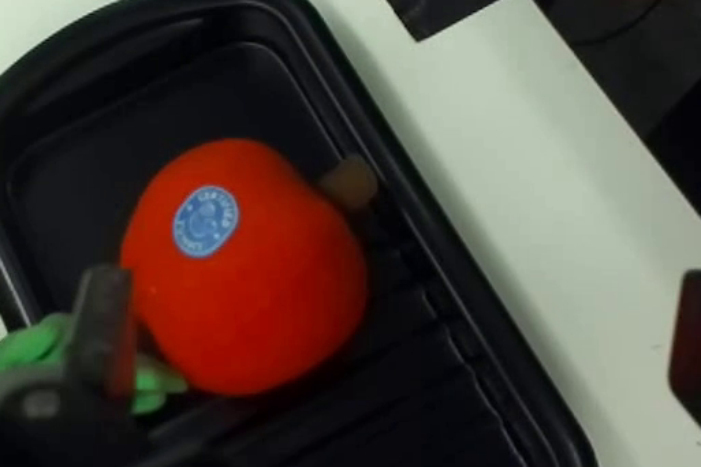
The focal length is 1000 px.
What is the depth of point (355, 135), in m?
0.367
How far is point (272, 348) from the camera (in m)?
0.309
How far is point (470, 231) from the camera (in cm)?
37.7
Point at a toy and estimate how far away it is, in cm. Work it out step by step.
Position in the image: (241, 247)
Opposite edges: (168, 163), (311, 368)
Apparent size = √((311 − 168)² + (368 − 163)²) = 250 px
True size ≈ 7.9 cm
Depth = focal length × true size ÷ apparent size = 1000 × 7.9 ÷ 250 = 31.6 cm
